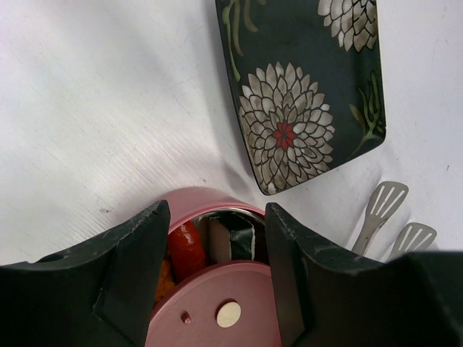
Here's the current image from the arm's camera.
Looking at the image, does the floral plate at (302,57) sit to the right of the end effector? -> yep
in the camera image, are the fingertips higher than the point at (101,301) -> yep
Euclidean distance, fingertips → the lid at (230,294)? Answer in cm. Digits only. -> 10.2
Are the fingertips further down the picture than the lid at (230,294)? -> nope
